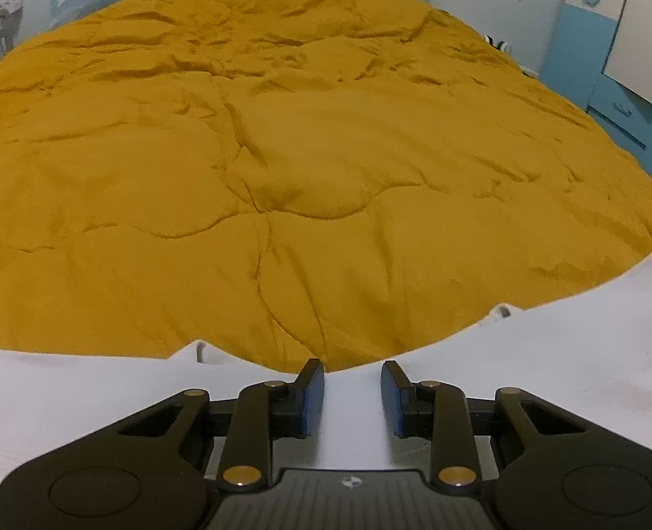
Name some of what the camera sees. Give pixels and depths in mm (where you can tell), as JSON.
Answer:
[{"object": "white garment", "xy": [569, 372]}, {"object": "yellow quilt", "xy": [299, 175], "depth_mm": 257}]

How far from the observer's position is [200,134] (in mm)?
309

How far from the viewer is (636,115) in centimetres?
102.6

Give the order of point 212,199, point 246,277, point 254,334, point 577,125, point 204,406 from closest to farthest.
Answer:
1. point 204,406
2. point 254,334
3. point 246,277
4. point 212,199
5. point 577,125

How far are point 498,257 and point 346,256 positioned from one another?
96mm

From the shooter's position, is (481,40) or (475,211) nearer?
(475,211)

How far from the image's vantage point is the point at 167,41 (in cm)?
69.3

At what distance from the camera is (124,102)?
39.8 cm

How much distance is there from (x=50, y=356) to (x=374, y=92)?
1.452ft

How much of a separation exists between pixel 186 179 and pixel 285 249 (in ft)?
0.358

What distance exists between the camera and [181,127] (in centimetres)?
32.0

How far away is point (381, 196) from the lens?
0.245m

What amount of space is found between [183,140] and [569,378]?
1.096ft

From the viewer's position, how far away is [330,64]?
20.71 inches

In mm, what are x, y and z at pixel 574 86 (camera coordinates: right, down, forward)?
(1212, -919, 1350)

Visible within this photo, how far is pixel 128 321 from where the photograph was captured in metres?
0.157

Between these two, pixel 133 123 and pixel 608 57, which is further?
pixel 608 57

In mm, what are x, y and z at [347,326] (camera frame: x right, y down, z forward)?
(10, 29, 168)
